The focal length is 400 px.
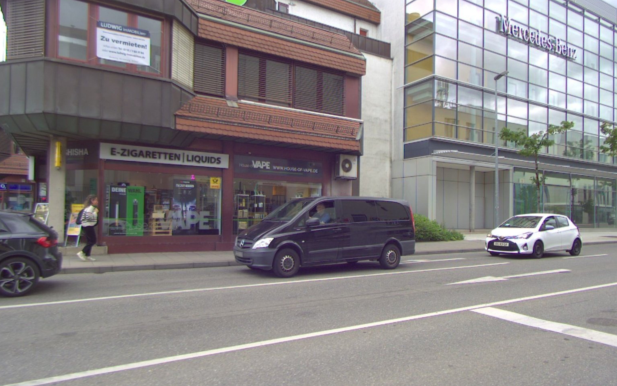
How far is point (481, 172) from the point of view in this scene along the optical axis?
28808mm

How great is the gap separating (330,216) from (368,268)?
5.65 ft

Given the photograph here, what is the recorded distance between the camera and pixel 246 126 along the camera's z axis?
1300 centimetres

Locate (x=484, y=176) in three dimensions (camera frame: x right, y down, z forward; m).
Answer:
(12.40, -1.10, 28.64)

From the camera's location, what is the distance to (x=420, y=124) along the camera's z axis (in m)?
27.5

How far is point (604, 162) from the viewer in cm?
3406

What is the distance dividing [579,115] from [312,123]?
2731 centimetres

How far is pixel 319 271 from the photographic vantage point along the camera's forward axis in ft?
32.2

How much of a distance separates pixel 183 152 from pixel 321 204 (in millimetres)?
5367

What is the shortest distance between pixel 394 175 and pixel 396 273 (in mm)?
16593

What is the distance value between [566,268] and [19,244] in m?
12.4

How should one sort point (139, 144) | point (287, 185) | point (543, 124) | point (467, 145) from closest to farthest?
point (139, 144) → point (287, 185) → point (543, 124) → point (467, 145)

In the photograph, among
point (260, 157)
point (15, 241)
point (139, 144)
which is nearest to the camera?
point (15, 241)

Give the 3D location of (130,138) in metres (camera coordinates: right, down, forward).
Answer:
(-5.37, -1.58, 11.79)

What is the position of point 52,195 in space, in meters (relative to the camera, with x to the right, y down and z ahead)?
(-7.29, 0.06, 11.03)

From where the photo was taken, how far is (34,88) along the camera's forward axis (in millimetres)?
9870

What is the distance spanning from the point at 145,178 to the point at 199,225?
311 inches

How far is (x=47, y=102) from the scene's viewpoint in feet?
32.5

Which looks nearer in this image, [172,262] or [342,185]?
[172,262]

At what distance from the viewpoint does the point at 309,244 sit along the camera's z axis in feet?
31.1

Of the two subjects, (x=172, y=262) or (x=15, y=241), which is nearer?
(x=15, y=241)

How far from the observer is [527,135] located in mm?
21542

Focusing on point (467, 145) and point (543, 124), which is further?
point (467, 145)
